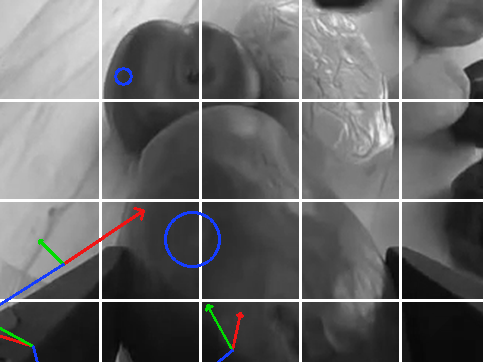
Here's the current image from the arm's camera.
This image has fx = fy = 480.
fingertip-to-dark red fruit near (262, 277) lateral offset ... 0.3 cm to the left.
